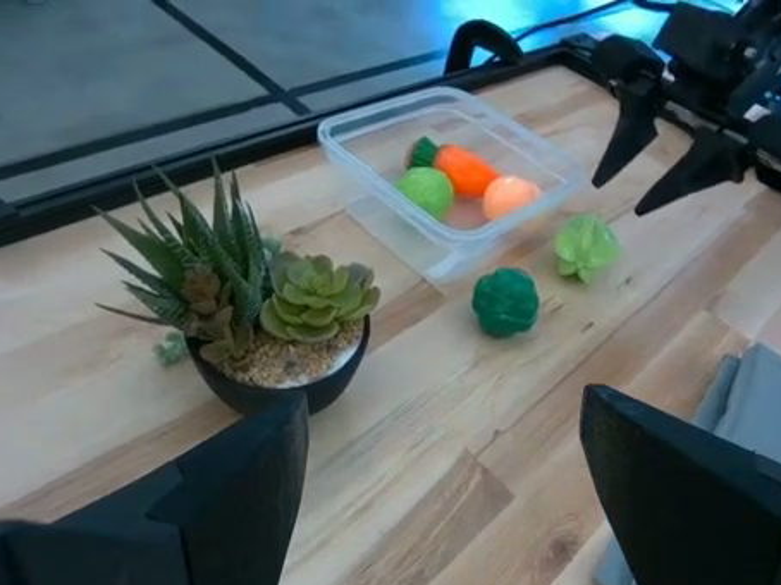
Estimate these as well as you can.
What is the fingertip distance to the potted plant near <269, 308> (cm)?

20.1 centimeters

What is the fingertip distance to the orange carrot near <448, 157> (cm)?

42.1 centimeters

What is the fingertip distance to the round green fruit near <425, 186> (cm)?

37.6 centimeters

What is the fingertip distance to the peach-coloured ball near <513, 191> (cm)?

37.6 centimeters

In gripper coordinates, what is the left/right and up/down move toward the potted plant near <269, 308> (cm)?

left 7.5 centimeters and down 4.2 centimeters

